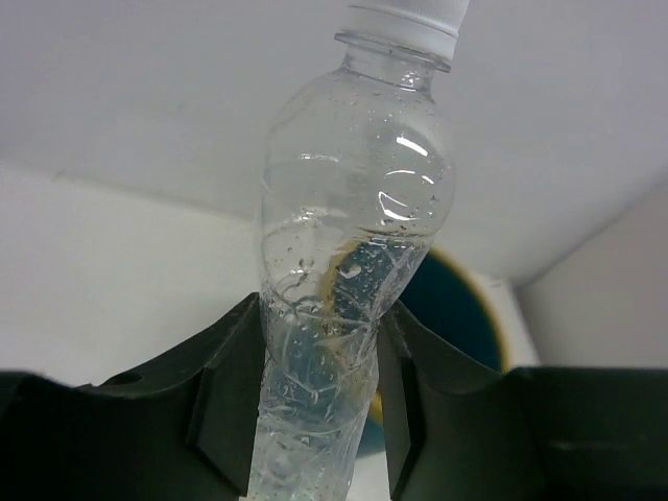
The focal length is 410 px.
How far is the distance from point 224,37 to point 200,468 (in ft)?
1.79

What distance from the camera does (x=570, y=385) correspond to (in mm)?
33

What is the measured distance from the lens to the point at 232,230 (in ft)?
2.32

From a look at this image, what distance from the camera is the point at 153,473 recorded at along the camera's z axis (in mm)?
63

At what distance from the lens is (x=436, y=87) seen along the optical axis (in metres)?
0.59

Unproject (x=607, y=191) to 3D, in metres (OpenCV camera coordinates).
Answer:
(0.540, -0.129, 0.802)

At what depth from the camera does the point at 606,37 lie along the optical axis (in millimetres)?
545

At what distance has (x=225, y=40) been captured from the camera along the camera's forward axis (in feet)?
1.68

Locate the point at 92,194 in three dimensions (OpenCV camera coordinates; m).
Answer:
(-0.381, -0.096, 0.629)

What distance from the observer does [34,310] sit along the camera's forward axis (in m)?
0.51

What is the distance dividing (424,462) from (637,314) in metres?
0.94

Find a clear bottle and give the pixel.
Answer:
(355, 231)

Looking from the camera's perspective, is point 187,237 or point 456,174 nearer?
point 187,237

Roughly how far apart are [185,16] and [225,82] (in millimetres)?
94

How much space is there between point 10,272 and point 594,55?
842 mm

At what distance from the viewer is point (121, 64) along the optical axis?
52.5 centimetres

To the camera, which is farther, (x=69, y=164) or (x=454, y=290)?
(x=69, y=164)

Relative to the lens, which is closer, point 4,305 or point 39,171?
point 4,305
